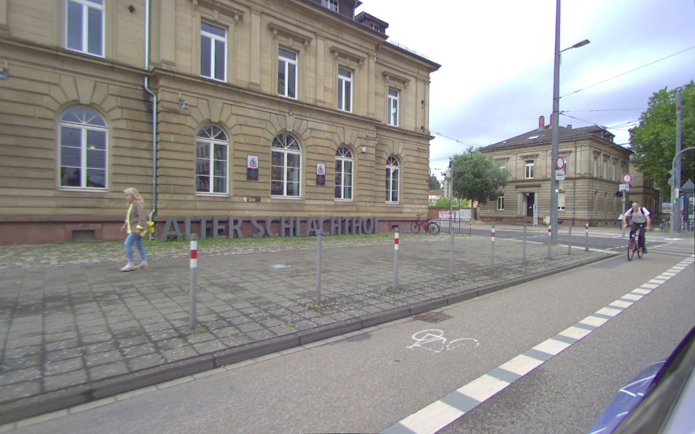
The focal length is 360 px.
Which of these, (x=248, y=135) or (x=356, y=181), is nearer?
(x=248, y=135)

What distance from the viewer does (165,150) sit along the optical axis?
12884mm

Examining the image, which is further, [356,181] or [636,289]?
[356,181]

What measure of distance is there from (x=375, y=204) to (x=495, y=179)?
93.9 feet

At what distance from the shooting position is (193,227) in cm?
1347

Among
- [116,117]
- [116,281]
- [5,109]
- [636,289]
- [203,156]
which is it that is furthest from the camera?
[203,156]

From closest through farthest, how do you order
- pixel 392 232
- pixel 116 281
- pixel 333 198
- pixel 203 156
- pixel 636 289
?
1. pixel 116 281
2. pixel 636 289
3. pixel 203 156
4. pixel 333 198
5. pixel 392 232

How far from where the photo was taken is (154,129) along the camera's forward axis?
1297cm

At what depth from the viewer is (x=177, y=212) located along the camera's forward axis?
13.2 m

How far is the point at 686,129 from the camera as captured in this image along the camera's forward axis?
3910 centimetres

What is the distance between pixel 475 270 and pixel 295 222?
28.9 ft

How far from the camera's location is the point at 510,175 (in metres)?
43.8

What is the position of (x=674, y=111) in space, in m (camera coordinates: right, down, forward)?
(38.89, -11.42, 42.18)

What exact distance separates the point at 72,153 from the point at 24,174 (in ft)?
12.9

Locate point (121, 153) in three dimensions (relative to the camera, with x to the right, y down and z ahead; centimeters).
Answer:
(-765, -198, 1244)

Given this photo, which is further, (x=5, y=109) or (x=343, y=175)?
(x=343, y=175)

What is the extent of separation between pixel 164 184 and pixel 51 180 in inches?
126

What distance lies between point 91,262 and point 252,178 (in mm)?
7261

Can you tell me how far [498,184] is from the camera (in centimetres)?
4286

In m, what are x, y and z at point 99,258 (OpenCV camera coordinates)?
(-6.07, 1.08, 8.95)

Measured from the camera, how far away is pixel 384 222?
20389 millimetres

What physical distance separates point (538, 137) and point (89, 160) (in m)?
45.4

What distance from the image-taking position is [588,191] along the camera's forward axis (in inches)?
1552
